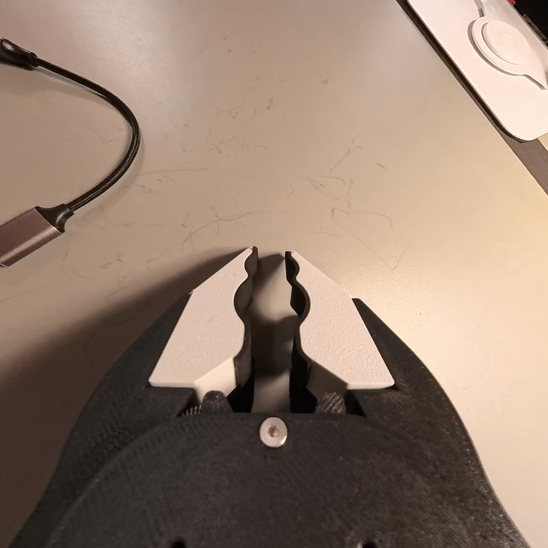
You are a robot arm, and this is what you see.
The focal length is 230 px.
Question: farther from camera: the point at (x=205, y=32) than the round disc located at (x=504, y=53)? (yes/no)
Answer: No

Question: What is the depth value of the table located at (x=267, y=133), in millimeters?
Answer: 182mm

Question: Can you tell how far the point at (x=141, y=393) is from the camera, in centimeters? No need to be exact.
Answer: 6cm

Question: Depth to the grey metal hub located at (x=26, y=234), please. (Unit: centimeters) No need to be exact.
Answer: 12cm

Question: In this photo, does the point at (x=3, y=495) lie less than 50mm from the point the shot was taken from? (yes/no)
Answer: No

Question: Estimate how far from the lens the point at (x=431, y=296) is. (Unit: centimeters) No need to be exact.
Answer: 17cm

